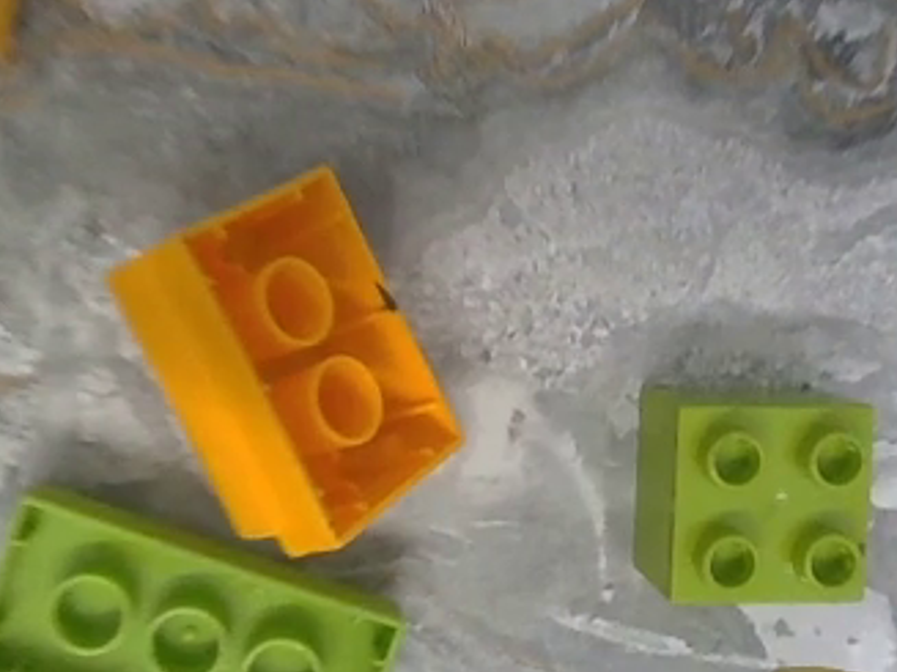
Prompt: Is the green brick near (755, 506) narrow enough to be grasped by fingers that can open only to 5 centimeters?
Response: yes

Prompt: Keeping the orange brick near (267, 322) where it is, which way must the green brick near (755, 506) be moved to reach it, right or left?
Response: left

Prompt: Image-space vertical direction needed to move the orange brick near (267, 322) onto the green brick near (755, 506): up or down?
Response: down

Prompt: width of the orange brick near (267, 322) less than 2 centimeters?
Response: no

